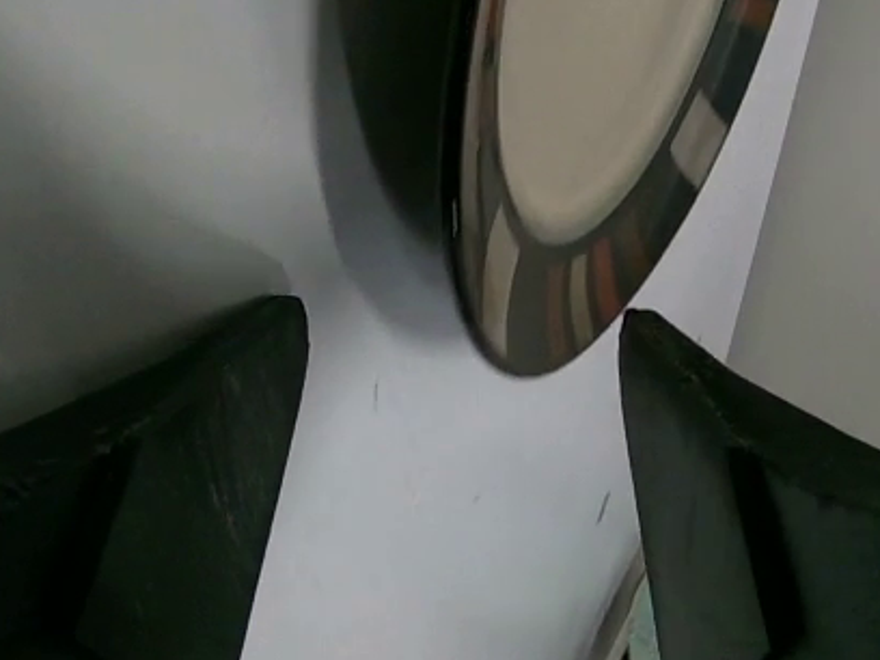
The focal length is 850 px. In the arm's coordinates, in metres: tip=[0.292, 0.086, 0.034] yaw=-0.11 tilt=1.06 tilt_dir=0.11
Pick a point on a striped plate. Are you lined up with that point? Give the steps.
Striped plate: at (630, 5)
Going straight down, the gripper lands at: (334, 269)
Gap right in the picture ~ 0.111 m
Gap up in the picture ~ 0.011 m
Picture right, in the arm's axes = (cos(yaw), sin(yaw)) = (cos(-0.11), sin(-0.11)) = (0.994, -0.110)
Picture up, in the arm's axes = (-sin(yaw), cos(yaw)) = (0.110, 0.994)
Move = gap right * picture right + gap up * picture up = 0.111 * (0.994, -0.110) + 0.011 * (0.110, 0.994) = (0.112, -0.001) m
Target = tip + move = (0.292, 0.086) + (0.112, -0.001) = (0.404, 0.085) m
Distance to move = sqrt(0.112**2 + (-0.001)**2) = 0.112 m
Lined up (within 0.02 m)? 0.112 >= 0.02, so no
